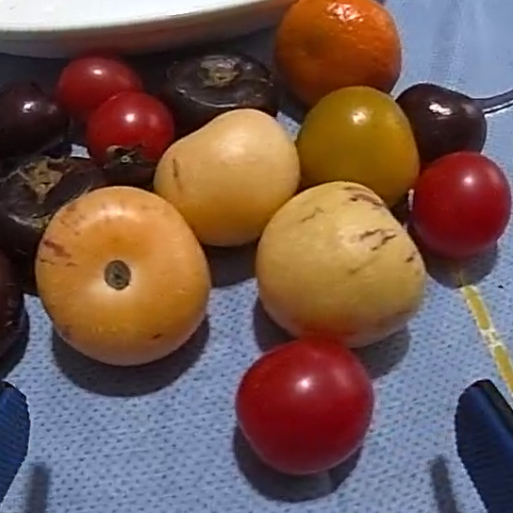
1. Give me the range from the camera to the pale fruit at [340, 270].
I'd say 12.4 centimetres.
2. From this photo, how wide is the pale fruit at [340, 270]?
Approximately 3.7 centimetres.
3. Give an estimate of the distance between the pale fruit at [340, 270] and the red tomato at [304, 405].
Straight line: 3.0 centimetres.
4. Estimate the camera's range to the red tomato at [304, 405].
The depth is 11.4 centimetres.
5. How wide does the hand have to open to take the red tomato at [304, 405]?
Best guess: 2.9 centimetres.
